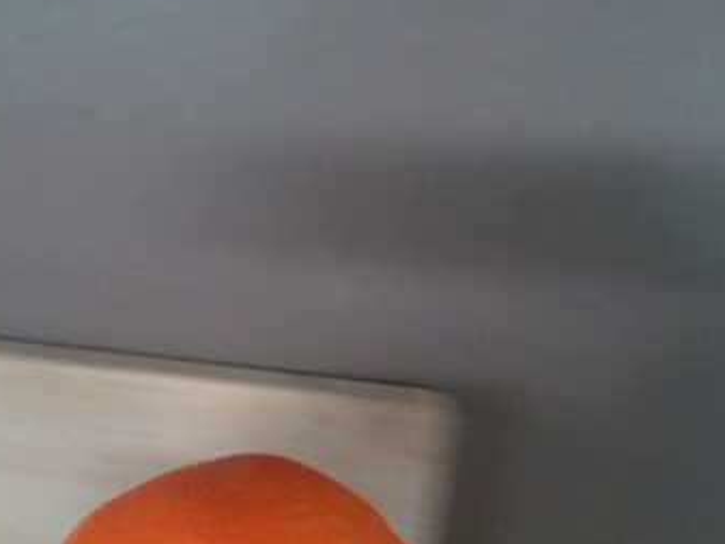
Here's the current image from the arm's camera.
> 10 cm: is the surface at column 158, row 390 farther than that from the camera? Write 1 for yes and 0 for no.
1
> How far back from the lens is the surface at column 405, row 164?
23.6 cm.
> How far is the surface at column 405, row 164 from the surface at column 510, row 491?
10.4 cm.
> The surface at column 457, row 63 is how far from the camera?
23.1 cm.
